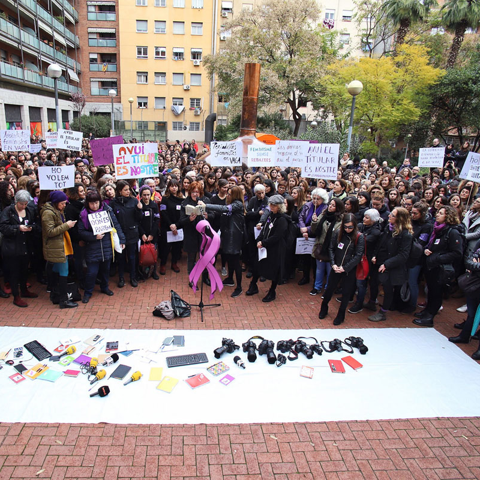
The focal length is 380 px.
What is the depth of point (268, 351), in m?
5.51
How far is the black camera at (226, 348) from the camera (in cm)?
554.7
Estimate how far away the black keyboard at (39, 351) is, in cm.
544.9
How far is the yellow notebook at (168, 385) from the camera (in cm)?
484.0
